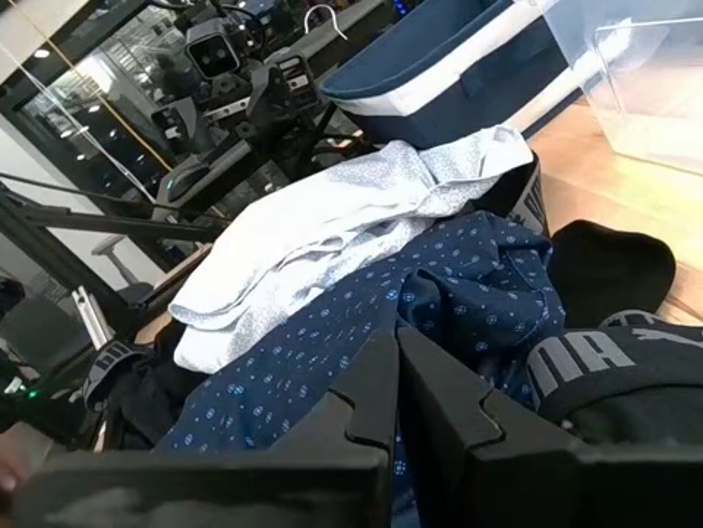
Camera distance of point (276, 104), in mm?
527
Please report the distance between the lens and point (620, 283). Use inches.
10.4
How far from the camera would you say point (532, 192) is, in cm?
35.4
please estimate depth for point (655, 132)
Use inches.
12.2
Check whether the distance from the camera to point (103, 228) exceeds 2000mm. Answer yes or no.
No
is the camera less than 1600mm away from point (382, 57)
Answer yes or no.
Yes
